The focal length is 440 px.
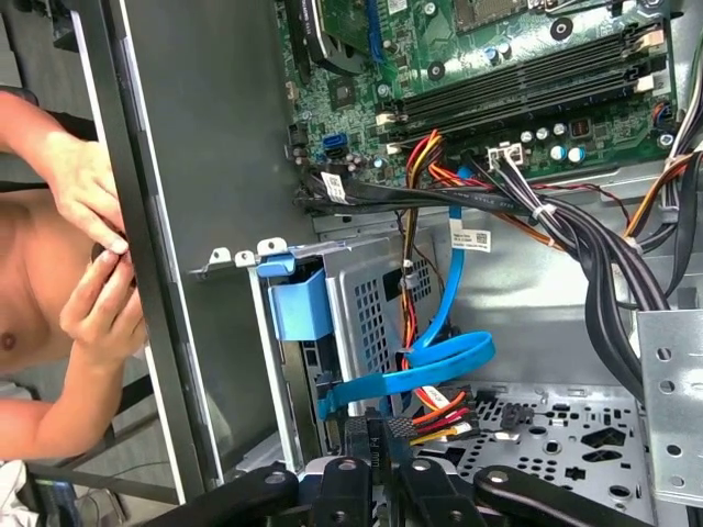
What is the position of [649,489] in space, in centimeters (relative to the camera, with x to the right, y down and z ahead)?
(13.5, 9.9, 19.4)

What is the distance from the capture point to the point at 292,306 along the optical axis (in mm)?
198

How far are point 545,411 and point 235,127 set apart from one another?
0.898 ft

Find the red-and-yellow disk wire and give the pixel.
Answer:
[439,412]

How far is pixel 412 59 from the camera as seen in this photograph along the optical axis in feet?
0.953

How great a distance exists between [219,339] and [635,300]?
8.01 inches

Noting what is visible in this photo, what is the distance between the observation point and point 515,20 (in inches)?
10.06

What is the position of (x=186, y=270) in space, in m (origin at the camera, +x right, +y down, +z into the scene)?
(-0.083, 0.001, 0.223)

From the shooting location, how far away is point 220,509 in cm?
9.2

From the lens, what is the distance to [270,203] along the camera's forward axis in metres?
0.309

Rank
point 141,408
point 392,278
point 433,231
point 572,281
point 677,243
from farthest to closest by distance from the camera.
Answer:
point 141,408
point 433,231
point 572,281
point 392,278
point 677,243

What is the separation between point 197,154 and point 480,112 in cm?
17.2

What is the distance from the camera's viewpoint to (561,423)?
0.861 feet

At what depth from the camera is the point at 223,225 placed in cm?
25.8

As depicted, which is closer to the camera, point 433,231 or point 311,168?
point 311,168

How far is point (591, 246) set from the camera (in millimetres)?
193

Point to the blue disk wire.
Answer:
[461, 349]

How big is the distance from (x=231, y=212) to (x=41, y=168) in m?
0.364

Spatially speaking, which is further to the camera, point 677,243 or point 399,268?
point 399,268
